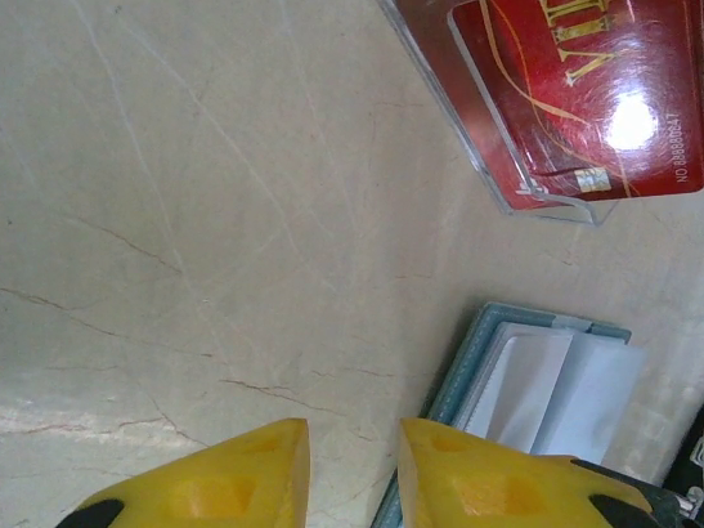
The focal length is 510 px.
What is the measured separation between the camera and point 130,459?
11.6cm

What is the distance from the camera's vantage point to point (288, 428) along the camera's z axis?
8.4 centimetres

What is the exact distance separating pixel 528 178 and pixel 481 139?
0.02 meters

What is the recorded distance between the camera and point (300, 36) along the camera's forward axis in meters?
0.11

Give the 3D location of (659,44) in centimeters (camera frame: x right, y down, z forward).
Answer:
(6.5, -4.6, 10.5)

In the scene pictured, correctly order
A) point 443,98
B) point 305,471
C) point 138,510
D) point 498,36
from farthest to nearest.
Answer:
point 443,98 → point 498,36 → point 305,471 → point 138,510

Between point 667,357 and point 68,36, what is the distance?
0.41 metres

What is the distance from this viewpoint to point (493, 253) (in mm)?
180

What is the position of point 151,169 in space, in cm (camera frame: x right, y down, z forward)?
(-3.9, -1.8, 9.6)

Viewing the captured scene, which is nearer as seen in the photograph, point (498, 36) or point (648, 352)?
point (498, 36)

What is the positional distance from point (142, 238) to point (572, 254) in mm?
180

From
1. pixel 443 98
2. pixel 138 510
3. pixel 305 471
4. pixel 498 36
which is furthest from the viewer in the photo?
pixel 443 98

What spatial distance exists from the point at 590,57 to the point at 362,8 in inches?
2.07

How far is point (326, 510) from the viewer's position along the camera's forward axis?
0.17 metres

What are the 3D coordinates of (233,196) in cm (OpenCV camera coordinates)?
(-2.6, -1.5, 10.9)

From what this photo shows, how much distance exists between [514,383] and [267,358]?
0.12 meters

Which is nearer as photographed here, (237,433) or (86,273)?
(86,273)

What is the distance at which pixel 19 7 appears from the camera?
0.08 meters

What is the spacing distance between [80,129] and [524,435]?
212mm

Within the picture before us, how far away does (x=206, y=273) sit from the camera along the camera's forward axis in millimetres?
112

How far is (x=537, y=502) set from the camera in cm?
6.6

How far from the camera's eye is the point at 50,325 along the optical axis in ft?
0.31

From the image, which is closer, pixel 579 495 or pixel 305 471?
pixel 579 495
